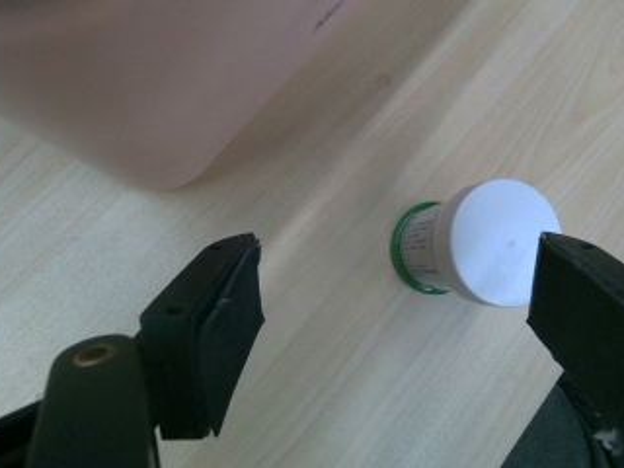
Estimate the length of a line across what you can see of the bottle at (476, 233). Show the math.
True size ≈ 3.6 cm
Edge pixels: (464, 296), (487, 182)
Apparent size = √((487 - 464)² + (296 - 182)²) = 116 px
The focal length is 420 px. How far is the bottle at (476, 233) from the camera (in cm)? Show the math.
Distance = focal length · true size / apparent size = 420 · 3.6 / 116 = 13.0 cm
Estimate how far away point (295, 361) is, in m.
0.16
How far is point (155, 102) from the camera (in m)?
0.09
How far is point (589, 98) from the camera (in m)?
0.21
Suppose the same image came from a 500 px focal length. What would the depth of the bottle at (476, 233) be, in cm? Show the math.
Distance = focal length · true size / apparent size = 500 · 3.6 / 116 = 15.5 cm
